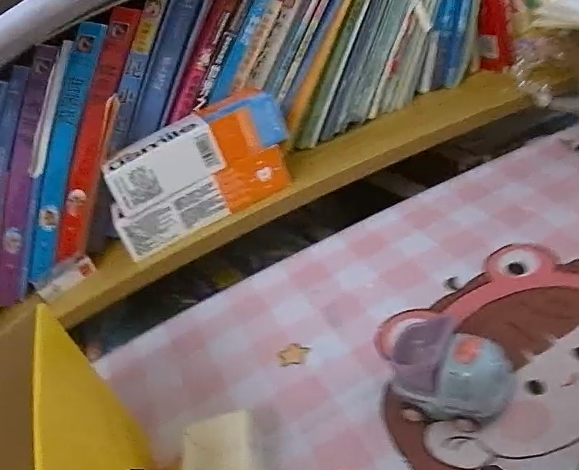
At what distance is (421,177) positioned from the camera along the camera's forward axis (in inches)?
24.61

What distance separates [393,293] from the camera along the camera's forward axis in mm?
364

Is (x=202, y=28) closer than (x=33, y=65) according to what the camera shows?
No

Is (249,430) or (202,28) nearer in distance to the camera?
(249,430)

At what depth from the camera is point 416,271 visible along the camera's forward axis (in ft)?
1.232

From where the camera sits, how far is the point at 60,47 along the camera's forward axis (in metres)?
0.400

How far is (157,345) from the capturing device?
40.0 cm

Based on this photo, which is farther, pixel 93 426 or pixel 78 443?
pixel 93 426

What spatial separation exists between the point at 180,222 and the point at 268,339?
132mm

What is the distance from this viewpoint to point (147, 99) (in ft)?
1.466

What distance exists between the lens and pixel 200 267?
0.579 meters

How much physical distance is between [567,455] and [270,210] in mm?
301

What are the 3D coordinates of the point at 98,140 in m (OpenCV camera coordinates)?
(-0.164, -0.087, 0.438)

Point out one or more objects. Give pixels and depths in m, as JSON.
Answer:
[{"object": "yellow cardboard box", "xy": [80, 417], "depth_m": 0.227}, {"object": "small grey-blue toy car", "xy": [451, 378], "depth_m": 0.242}]

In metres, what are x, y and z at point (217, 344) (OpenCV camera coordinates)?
(-0.052, 0.078, 0.378)

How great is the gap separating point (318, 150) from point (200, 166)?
12.7 centimetres

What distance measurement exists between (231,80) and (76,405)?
1.043ft

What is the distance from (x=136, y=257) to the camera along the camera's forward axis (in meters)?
0.432
